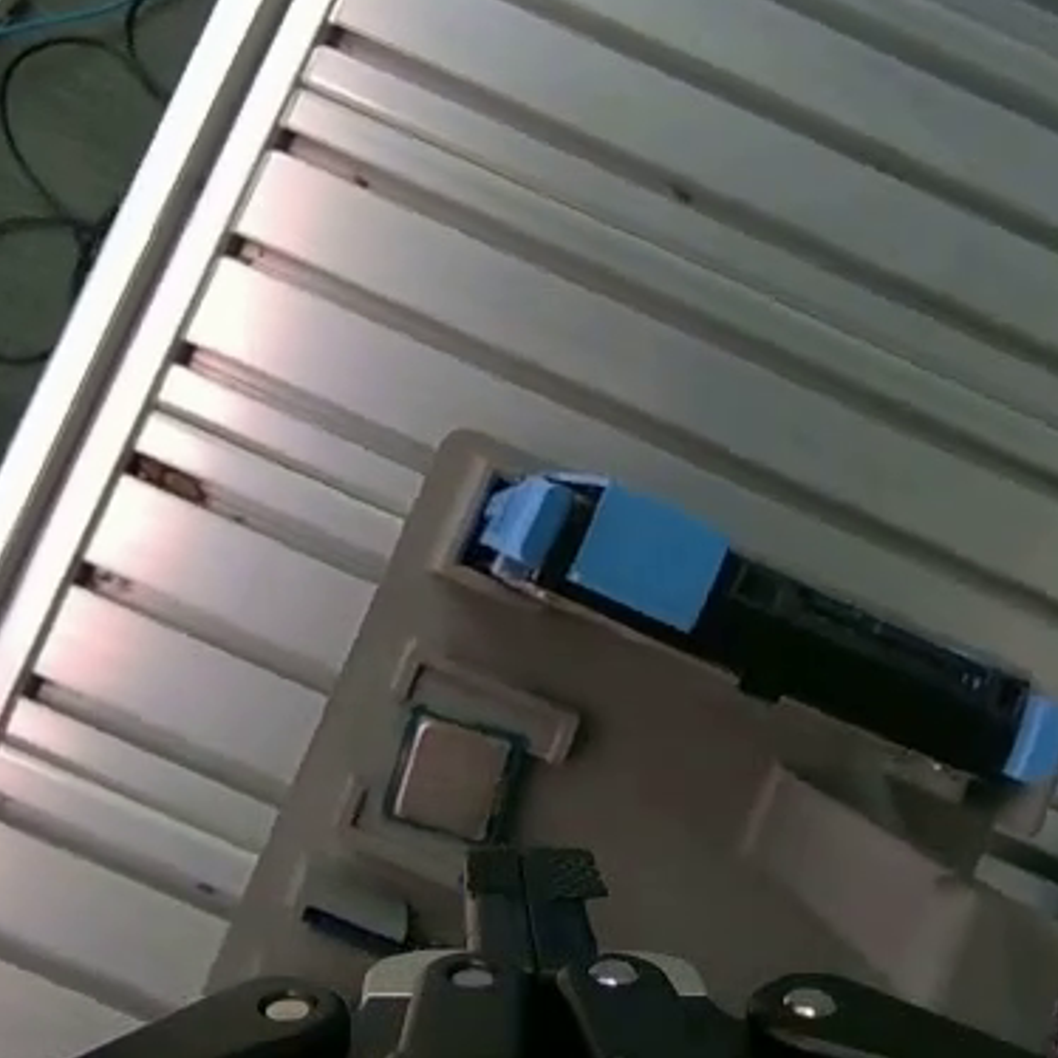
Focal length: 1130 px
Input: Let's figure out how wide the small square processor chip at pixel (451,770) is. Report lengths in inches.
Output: 1.3
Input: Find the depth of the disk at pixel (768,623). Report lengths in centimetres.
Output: 21.9
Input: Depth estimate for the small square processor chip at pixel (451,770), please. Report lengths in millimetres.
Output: 349
